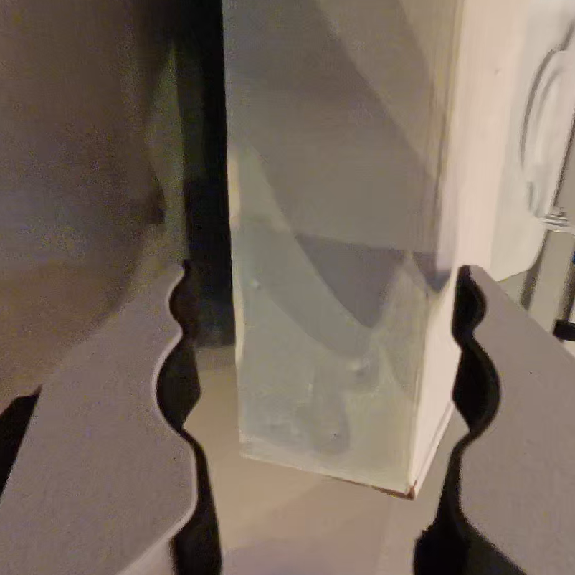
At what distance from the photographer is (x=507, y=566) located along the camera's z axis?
6.3 centimetres

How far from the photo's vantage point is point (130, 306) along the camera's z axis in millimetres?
115

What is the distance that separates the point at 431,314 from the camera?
0.134 meters

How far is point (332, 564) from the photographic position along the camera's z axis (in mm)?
309

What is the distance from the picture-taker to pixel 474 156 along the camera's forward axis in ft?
0.495

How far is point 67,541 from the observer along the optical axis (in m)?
0.069

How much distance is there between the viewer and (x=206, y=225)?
0.174 m

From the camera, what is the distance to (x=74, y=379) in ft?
0.314
